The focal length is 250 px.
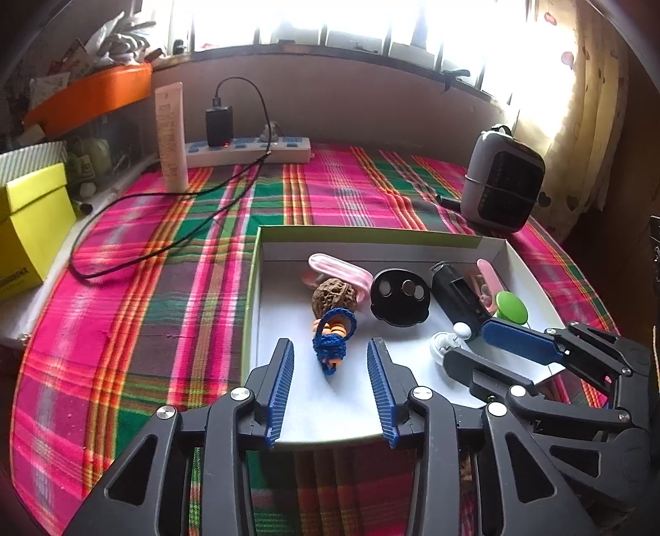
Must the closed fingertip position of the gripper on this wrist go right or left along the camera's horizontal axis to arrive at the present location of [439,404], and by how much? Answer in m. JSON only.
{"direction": "right", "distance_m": 0.036}

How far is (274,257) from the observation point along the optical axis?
201mm

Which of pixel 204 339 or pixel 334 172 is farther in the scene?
pixel 334 172

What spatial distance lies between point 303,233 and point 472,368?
14.7cm

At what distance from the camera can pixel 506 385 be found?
0.298 ft

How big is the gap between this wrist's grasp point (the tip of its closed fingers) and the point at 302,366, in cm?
2.7

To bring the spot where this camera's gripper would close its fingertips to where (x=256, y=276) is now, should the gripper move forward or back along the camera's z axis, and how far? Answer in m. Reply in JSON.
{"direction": "forward", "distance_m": 0.033}

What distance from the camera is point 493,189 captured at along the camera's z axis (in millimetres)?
257

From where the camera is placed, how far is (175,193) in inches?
10.43

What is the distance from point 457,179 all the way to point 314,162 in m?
0.287

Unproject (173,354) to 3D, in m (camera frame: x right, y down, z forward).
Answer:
(-0.102, 0.048, 0.138)

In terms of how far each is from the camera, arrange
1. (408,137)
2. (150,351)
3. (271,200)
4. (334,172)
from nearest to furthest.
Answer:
(150,351), (271,200), (334,172), (408,137)

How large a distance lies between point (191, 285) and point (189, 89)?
18.48 inches

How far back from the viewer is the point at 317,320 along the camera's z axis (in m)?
0.163

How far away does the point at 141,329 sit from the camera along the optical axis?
145mm

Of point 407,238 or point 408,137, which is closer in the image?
point 407,238

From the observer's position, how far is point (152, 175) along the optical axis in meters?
0.326

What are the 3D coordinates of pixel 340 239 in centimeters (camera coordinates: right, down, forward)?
(0.8, -3.2, 19.8)

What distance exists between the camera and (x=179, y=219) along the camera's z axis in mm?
236

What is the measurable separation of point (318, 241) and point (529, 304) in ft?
0.673

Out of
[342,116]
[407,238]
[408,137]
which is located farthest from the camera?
[408,137]

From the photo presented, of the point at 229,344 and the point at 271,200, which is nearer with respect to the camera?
the point at 229,344

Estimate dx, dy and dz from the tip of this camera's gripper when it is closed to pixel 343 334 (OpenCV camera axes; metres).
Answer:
(0.008, -0.004, 0.014)

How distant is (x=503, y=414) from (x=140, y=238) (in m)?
0.307

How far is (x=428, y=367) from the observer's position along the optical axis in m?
0.152

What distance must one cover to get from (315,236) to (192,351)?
4.82 inches

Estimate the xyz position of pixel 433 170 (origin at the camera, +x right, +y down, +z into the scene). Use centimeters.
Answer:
(20.6, -21.8, 44.5)
